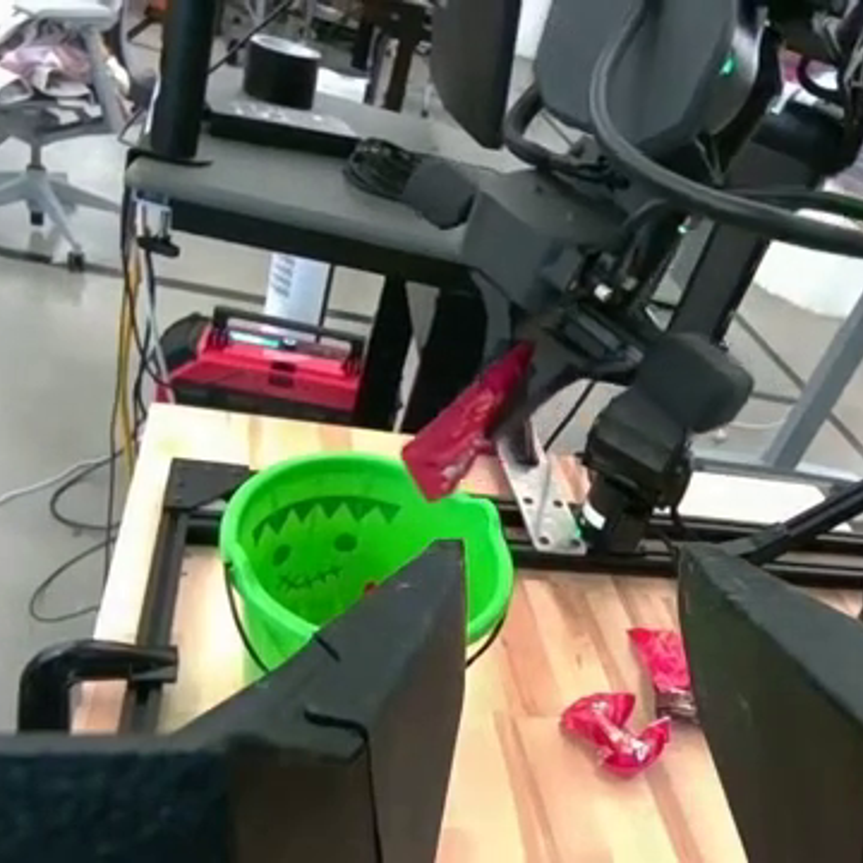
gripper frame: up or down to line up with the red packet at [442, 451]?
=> Down.
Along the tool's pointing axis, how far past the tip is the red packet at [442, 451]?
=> ~25.1cm.
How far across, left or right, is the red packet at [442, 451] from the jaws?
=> 4.1cm to the left.
